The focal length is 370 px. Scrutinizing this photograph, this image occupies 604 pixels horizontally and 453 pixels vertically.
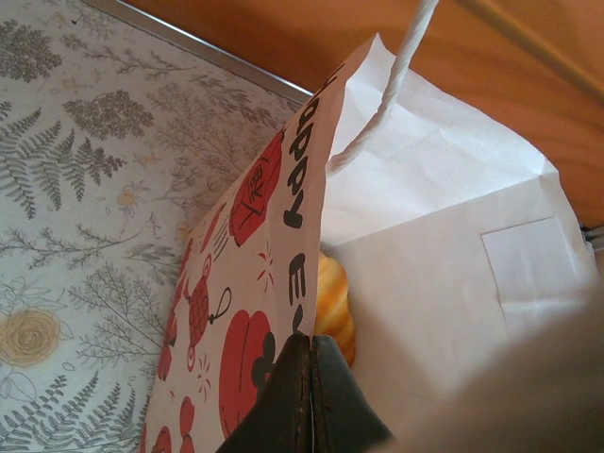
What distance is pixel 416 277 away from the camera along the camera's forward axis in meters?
0.25

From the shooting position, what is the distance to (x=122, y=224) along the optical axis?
322mm

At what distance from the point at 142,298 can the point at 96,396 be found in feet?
0.26

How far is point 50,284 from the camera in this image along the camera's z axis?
28.4 centimetres

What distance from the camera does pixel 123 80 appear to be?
36.2 cm

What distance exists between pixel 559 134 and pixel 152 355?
23.19 inches

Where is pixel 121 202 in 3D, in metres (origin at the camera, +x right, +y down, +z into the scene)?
(-0.162, -0.020, 0.327)

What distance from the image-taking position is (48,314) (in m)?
0.28

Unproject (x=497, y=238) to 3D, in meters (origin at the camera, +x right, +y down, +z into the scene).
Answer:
(0.108, 0.007, 0.202)

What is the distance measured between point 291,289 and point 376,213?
0.484 ft

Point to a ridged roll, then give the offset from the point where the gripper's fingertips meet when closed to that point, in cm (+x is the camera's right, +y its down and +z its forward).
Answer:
(331, 303), offset (1.8, 2.1, 15.8)

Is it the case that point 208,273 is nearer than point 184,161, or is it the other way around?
point 208,273

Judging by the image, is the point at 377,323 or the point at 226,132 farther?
the point at 226,132

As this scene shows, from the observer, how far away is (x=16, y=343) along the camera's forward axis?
26.4 cm

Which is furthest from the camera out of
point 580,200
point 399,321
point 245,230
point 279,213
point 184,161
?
point 580,200

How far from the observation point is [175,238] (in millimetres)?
339

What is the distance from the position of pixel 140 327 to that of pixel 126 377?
3.9cm

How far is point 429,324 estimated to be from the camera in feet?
0.80
